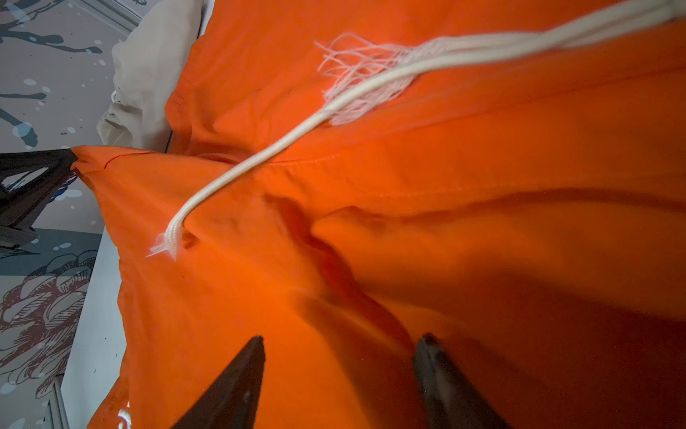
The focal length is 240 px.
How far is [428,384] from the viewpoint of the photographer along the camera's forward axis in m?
0.083

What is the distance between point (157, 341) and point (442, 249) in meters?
0.234

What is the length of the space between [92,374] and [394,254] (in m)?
0.504

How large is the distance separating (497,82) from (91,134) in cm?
76.1

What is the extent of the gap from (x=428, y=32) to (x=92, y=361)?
56.4 centimetres

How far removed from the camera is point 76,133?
0.511 meters

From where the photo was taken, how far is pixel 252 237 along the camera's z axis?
0.426ft

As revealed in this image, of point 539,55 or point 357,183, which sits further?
point 357,183

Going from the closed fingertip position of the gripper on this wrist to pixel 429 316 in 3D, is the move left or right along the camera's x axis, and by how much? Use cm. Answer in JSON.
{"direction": "right", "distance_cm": 3.4}

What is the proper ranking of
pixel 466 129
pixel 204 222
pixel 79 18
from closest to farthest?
pixel 466 129 < pixel 204 222 < pixel 79 18

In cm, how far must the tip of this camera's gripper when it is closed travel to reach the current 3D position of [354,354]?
1.1

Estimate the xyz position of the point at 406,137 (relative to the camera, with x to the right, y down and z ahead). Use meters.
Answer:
(0.029, -0.030, 0.105)

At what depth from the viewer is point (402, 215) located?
104 mm

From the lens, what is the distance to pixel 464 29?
9.4 cm

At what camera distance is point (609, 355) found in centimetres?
6.7

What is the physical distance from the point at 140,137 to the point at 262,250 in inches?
14.17

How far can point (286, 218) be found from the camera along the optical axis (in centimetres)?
12.7

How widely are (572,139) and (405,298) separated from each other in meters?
0.073

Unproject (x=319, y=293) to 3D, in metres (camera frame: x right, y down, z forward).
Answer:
(-0.010, 0.036, 0.110)

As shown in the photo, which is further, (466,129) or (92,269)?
(92,269)

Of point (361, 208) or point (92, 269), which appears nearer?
point (361, 208)

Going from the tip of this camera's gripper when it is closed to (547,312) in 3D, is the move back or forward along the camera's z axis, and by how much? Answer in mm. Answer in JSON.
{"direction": "back", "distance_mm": 20}

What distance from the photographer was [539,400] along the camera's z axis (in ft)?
0.239

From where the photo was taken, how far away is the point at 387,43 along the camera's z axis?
107 millimetres

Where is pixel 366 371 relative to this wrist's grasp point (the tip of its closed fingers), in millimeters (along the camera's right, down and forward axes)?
(11, 11, 4)

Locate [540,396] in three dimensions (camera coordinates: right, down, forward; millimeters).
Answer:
(61, 53, 73)

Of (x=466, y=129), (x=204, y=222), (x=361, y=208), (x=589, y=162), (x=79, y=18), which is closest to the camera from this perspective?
(x=589, y=162)
